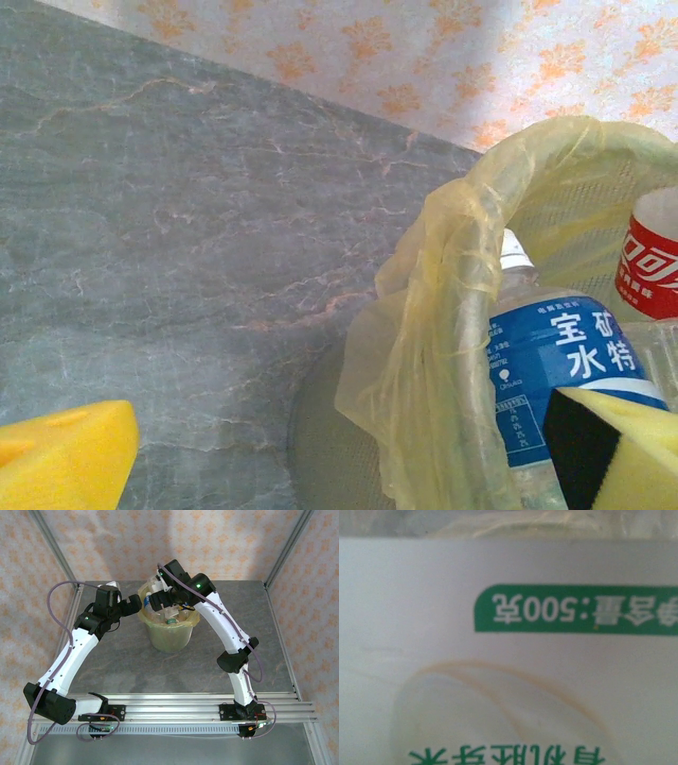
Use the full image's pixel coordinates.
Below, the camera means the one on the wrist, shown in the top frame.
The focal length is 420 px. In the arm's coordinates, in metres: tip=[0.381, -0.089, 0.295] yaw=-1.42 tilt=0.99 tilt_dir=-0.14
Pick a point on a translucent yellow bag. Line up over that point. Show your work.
Translucent yellow bag: at (455, 319)
Spot straight below the gripper: (201, 451)
Offset right in the picture ≈ 0.042 m
Offset up in the picture ≈ 0.028 m
Picture right, in the arm's axes = (cos(yaw), sin(yaw)) = (cos(-1.42), sin(-1.42)) = (0.150, -0.989)
Picture up, in the arm's axes = (-sin(yaw), cos(yaw)) = (0.989, 0.150)
Move = offset right · picture right + offset up · picture up = 0.042 · (0.150, -0.989) + 0.028 · (0.989, 0.150) = (0.034, -0.037) m
New position = tip + move = (0.381, -0.089) + (0.034, -0.037) = (0.415, -0.126) m
Length of the move = √(0.034² + (-0.037)²) = 0.050 m
Lined up before moving (within 0.02 m)? 0.050 ≥ 0.02, so no
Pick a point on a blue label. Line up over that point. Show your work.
Blue label: at (561, 361)
Spot straight below the gripper: (201, 451)
Offset right in the picture ≈ 0.080 m
Offset up in the picture ≈ 0.018 m
Picture right, in the arm's axes = (cos(yaw), sin(yaw)) = (cos(-1.42), sin(-1.42)) = (0.150, -0.989)
Picture up, in the arm's axes = (-sin(yaw), cos(yaw)) = (0.989, 0.150)
Move = offset right · picture right + offset up · picture up = 0.080 · (0.150, -0.989) + 0.018 · (0.989, 0.150) = (0.030, -0.076) m
New position = tip + move = (0.381, -0.089) + (0.030, -0.076) = (0.411, -0.165) m
Length of the move = √(0.030² + (-0.076)²) = 0.082 m
Lined up before moving (within 0.02 m)? 0.082 ≥ 0.02, so no
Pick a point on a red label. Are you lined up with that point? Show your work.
Red label: at (652, 266)
Spot straight below the gripper: (201, 451)
Offset right in the picture ≈ 0.167 m
Offset up in the picture ≈ 0.073 m
Picture right, in the arm's axes = (cos(yaw), sin(yaw)) = (cos(-1.42), sin(-1.42)) = (0.150, -0.989)
Picture up, in the arm's axes = (-sin(yaw), cos(yaw)) = (0.989, 0.150)
Move = offset right · picture right + offset up · picture up = 0.167 · (0.150, -0.989) + 0.073 · (0.989, 0.150) = (0.097, -0.154) m
New position = tip + move = (0.381, -0.089) + (0.097, -0.154) = (0.478, -0.243) m
Length of the move = √(0.097² + (-0.154)²) = 0.182 m
Lined up (within 0.02 m)? 0.182 ≥ 0.02, so no
